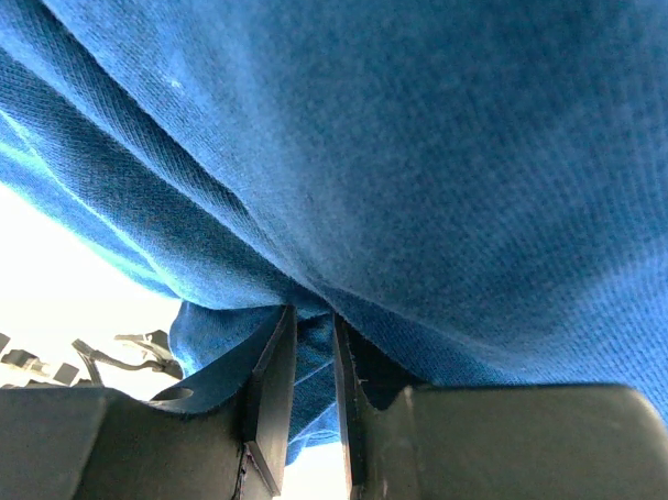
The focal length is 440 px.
camera depth of the t-shirt at pixel column 416, row 151 (centimetres):
5.6
camera depth of the point at column 299, row 25 (centimetres):
4.9
camera depth of the point at column 591, row 255 (centimetres):
6.1
camera depth of the point at column 493, row 304 (centimetres):
7.2
camera depth of the point at column 188, row 244 (centimetres):
11.5
camera depth of the point at column 291, row 241 (centimetres):
8.9
